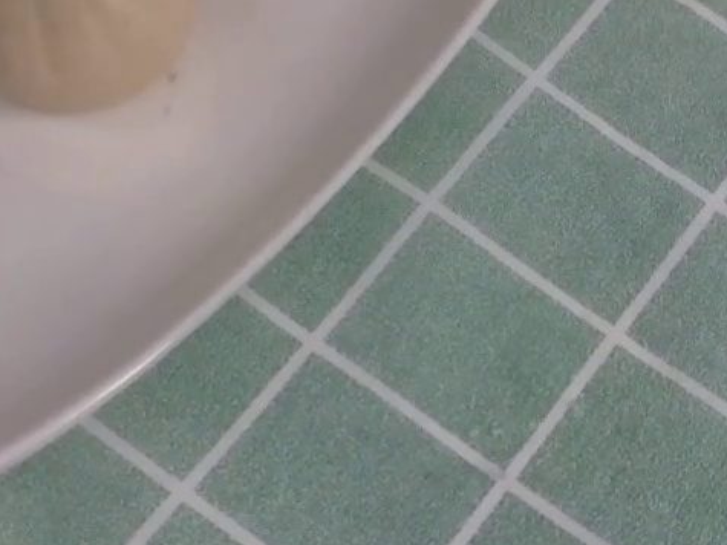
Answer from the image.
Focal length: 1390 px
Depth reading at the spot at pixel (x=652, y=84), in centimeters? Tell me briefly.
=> It's 32 cm away.
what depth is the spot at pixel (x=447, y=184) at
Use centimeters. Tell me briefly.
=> 30 cm.
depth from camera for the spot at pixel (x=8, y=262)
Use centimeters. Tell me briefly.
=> Looks like 29 cm.
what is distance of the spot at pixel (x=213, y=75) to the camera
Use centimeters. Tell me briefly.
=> It's about 31 cm away.
